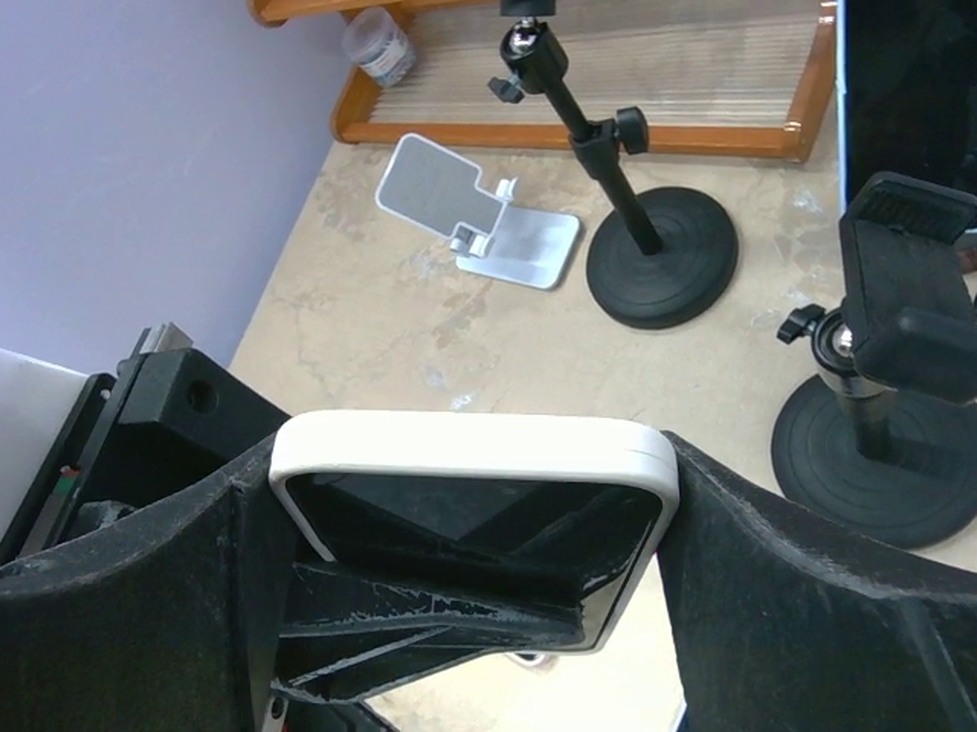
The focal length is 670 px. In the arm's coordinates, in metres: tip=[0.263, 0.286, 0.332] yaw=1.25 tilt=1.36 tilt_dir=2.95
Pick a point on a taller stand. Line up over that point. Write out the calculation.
Taller stand: at (663, 250)
Going straight down, the gripper lands at: (769, 587)
Error right in the picture: about -0.026 m
Error up in the picture: about 0.232 m
Picture right, in the arm's axes = (cos(yaw), sin(yaw)) = (cos(1.25), sin(1.25)) = (0.315, 0.949)
Picture up, in the arm's axes = (-sin(yaw), cos(yaw)) = (-0.949, 0.315)
Move = error right * picture right + error up * picture up = -0.026 * (0.315, 0.949) + 0.232 * (-0.949, 0.315) = (-0.228, 0.048) m
Goal = tip + move = (0.263, 0.286) + (-0.228, 0.048) = (0.035, 0.334) m
Distance to move = sqrt((-0.228)^2 + 0.048^2) = 0.233 m
Lined up already (within 0.02 m)? 0.233 >= 0.02, so no
